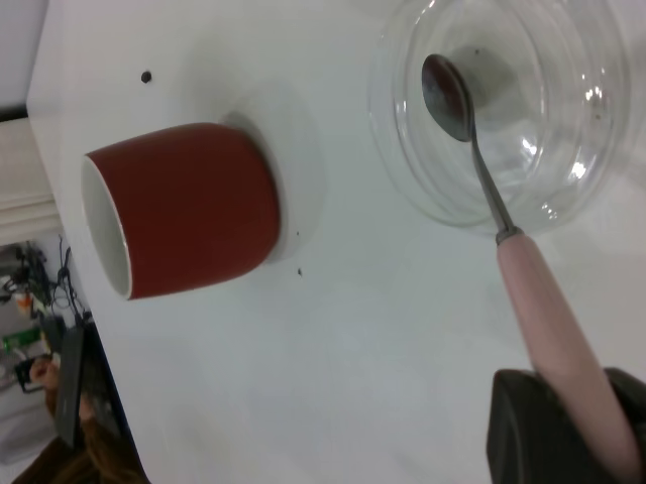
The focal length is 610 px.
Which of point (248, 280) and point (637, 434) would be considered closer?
point (637, 434)

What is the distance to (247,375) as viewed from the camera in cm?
45.9

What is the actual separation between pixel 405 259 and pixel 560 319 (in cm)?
15.1

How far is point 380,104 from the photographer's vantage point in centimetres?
25.3

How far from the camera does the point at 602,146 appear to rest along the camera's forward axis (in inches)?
7.06

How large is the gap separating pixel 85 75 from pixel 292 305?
1.196ft

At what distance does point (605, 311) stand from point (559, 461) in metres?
0.117

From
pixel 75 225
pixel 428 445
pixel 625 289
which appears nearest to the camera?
pixel 625 289

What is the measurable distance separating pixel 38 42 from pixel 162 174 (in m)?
0.519

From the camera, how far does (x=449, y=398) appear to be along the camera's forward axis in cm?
26.8

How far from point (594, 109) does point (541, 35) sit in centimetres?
2.8

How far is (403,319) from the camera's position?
0.916 ft

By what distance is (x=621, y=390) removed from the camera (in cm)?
11.2

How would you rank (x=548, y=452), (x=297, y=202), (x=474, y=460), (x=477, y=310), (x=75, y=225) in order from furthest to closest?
(x=75, y=225)
(x=297, y=202)
(x=474, y=460)
(x=477, y=310)
(x=548, y=452)

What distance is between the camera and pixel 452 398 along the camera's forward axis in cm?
26.6

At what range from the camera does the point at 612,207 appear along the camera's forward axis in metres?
0.182

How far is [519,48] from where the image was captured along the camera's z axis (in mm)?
193

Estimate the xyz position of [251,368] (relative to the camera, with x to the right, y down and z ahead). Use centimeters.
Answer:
(-4.8, 8.8, 44.7)

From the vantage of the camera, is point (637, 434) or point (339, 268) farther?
point (339, 268)

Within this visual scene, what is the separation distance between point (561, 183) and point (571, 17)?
4.9 centimetres

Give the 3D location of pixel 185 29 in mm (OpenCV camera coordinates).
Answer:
(-82, -135, 382)

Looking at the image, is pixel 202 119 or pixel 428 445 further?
pixel 202 119

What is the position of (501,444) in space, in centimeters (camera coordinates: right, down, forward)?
(3.4, 3.7, 11.6)
